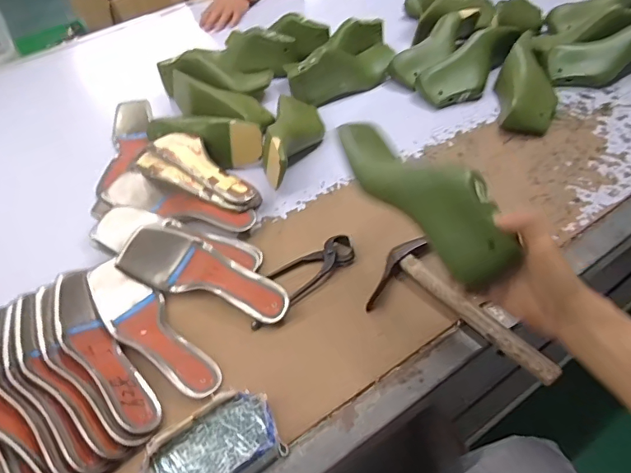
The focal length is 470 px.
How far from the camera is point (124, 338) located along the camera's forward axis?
0.557 meters

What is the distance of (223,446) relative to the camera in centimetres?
46.7

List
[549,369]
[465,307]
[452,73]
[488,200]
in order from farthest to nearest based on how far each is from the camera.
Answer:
[452,73] > [465,307] > [549,369] > [488,200]

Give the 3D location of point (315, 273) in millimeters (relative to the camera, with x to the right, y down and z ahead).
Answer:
(1, 47, 607)

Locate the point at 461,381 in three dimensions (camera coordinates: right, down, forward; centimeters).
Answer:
(27.4, 27.1, 87.8)

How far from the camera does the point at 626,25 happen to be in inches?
33.18

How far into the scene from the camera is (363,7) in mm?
1233

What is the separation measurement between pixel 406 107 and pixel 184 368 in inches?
23.71

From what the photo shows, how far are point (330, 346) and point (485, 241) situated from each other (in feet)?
0.704

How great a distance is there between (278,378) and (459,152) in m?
0.452

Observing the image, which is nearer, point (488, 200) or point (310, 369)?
point (488, 200)

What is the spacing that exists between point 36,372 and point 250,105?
526 millimetres

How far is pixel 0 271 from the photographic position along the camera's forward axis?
68.6 cm

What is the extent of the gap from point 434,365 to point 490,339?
0.225ft

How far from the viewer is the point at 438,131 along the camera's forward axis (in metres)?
0.800

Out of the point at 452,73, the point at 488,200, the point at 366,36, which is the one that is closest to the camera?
the point at 488,200

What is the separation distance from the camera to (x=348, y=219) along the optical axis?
2.154 ft

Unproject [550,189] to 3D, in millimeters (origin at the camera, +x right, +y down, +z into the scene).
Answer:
(338, -67, 674)

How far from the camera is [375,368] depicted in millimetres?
517

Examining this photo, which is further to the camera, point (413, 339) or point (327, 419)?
point (413, 339)

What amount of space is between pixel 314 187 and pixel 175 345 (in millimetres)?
315

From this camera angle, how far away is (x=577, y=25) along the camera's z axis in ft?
3.005

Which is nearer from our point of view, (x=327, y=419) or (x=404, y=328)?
(x=327, y=419)
